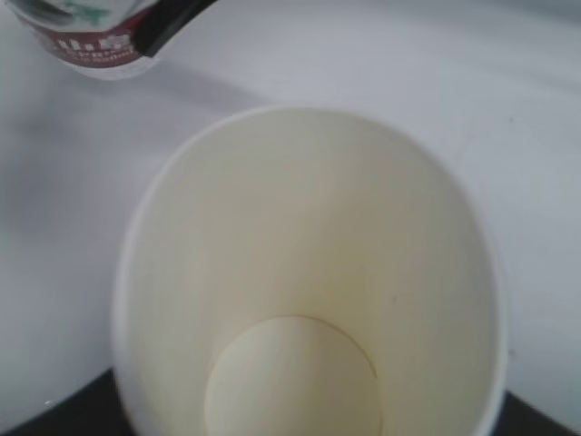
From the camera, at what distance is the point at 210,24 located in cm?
28.0

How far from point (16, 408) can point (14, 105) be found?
147mm

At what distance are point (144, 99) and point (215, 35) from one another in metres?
0.07

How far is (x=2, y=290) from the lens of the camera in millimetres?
178

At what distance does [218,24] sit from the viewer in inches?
11.08

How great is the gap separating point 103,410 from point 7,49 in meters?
0.25

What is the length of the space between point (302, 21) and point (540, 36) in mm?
165

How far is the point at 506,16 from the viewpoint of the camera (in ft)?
1.05

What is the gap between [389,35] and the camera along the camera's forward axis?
0.29m

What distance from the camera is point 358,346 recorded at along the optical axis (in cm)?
16.5

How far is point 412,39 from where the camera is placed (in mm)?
294

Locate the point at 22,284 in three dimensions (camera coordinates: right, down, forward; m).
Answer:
(-0.109, 0.032, 0.181)

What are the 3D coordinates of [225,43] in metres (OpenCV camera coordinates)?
(-0.041, -0.099, 0.273)

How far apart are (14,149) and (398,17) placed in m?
0.25

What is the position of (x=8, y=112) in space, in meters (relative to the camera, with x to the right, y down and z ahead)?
(-0.142, -0.047, 0.225)

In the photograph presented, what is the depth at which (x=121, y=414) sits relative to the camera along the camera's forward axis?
6.8 centimetres

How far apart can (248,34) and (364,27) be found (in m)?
0.08

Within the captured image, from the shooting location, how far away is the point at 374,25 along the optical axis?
29.8 cm
